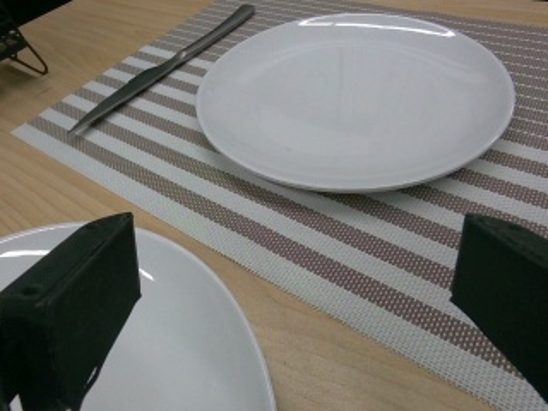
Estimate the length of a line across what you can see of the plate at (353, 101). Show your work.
Actual size ≈ 19.4 cm
Edges: (197, 102), (514, 102)
Size in the image = 514 − 197 = 317 px
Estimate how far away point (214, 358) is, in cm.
14.6
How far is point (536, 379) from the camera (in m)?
0.069
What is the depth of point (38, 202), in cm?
23.5
